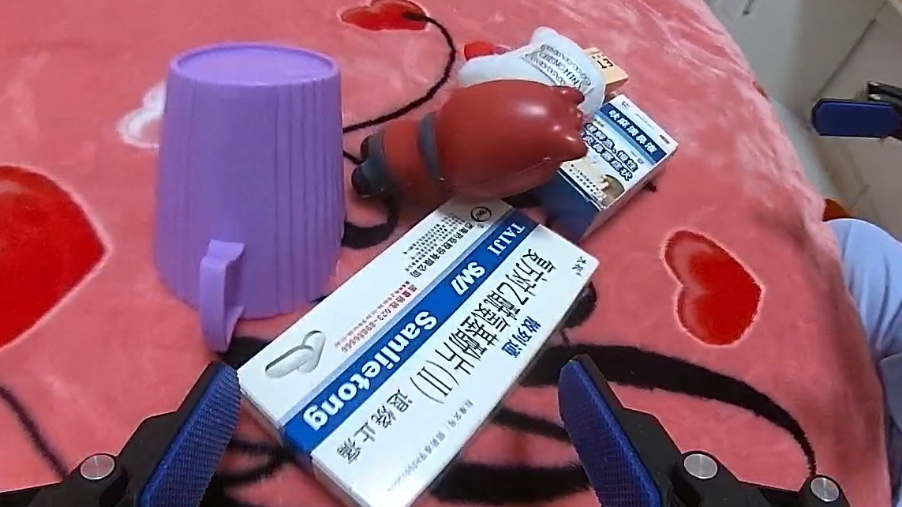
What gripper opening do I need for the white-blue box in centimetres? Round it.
6
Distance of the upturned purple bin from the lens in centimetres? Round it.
13
